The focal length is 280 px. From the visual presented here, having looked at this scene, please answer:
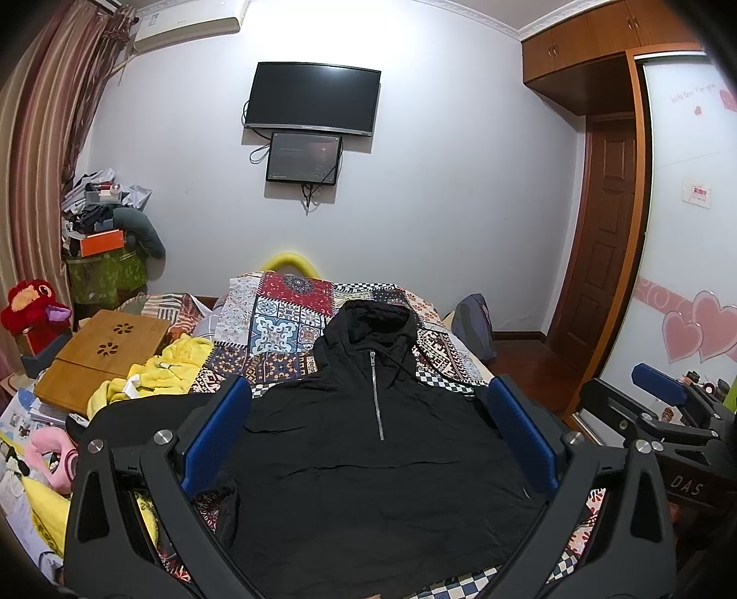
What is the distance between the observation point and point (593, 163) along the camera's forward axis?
1485 millimetres

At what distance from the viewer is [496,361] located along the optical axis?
1.791 meters

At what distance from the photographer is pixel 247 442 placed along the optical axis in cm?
37.1

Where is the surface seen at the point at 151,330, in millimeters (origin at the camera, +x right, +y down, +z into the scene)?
(-724, 110, 727)

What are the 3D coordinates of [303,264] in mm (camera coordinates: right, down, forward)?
(-392, -195, 1629)

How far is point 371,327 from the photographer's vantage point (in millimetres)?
765

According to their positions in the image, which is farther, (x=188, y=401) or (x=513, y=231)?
(x=513, y=231)

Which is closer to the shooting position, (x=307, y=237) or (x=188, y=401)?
(x=188, y=401)

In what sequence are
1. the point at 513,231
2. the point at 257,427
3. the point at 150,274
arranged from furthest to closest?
the point at 513,231 > the point at 150,274 > the point at 257,427

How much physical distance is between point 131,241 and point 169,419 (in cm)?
140.1

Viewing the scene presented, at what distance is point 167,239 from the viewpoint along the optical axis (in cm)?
143.0

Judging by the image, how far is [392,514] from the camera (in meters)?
0.272

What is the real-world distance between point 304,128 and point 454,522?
65.38 inches

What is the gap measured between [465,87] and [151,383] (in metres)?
2.086

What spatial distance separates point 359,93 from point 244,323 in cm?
135.9

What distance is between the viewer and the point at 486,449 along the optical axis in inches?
16.50

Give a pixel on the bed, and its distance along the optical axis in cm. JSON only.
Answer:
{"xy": [286, 318], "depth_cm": 77.9}

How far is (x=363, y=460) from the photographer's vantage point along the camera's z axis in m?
0.371
